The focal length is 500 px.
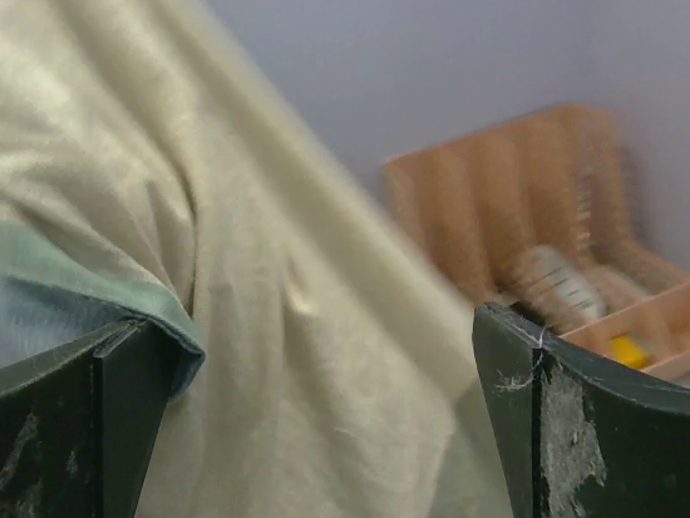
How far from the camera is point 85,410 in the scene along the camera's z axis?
94 millimetres

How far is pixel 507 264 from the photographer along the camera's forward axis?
0.790 metres

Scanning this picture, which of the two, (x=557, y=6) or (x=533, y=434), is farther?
(x=557, y=6)

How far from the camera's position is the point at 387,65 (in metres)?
0.658

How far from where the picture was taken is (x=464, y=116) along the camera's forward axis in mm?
730

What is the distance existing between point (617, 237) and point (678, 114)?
0.645ft

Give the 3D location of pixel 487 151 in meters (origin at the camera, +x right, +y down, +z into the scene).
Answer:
(0.213, -0.162, 0.735)

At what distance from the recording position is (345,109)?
66.8 cm

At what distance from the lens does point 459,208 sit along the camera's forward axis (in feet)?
2.341

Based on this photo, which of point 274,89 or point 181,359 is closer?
point 181,359

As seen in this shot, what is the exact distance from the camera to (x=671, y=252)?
2.436ft

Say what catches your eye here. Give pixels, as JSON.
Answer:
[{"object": "pillowcase", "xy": [250, 330]}]

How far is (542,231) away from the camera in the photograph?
2.606 ft

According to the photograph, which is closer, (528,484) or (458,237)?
(528,484)

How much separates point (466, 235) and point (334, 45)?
319mm

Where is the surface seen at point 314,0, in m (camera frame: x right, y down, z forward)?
(-0.038, -0.316, 0.595)

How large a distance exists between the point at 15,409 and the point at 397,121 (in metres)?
0.675

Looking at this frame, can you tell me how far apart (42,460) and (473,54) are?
72.8 centimetres
